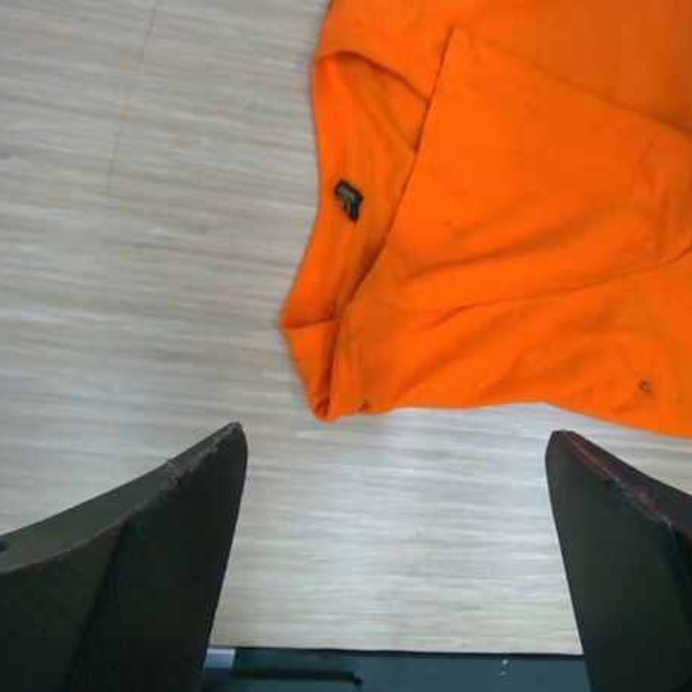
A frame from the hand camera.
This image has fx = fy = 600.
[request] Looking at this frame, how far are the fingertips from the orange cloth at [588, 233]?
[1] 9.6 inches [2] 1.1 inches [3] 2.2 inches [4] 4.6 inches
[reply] 1
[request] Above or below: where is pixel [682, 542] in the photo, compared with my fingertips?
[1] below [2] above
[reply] 1
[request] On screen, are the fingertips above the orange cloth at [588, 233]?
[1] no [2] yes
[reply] 1
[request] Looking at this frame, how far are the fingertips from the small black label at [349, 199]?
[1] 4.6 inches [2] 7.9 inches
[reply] 2
